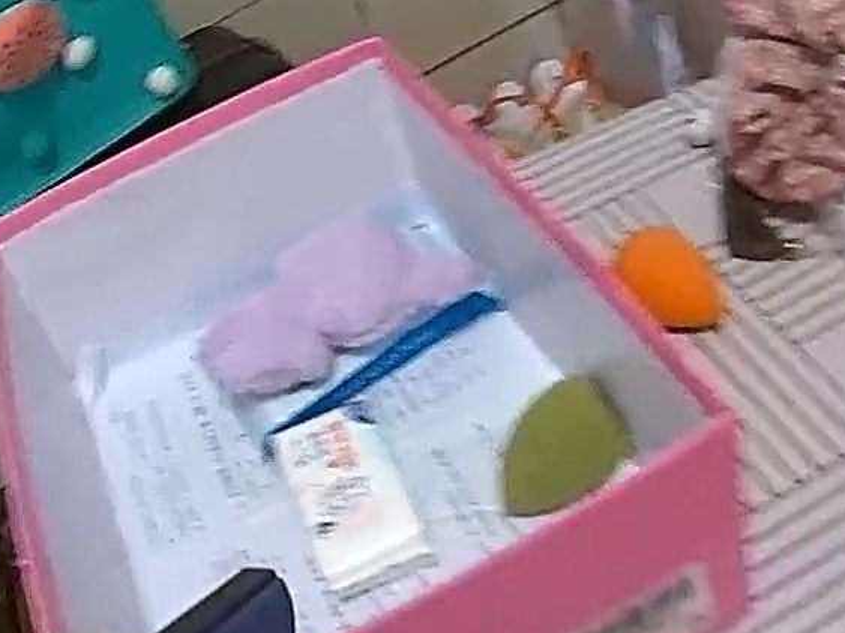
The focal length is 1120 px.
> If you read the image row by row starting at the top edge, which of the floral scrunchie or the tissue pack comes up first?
the floral scrunchie
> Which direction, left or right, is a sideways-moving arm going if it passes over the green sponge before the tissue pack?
left
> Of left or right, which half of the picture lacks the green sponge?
left
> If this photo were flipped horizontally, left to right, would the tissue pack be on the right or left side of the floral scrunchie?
right
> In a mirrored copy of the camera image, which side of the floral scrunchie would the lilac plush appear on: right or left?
right
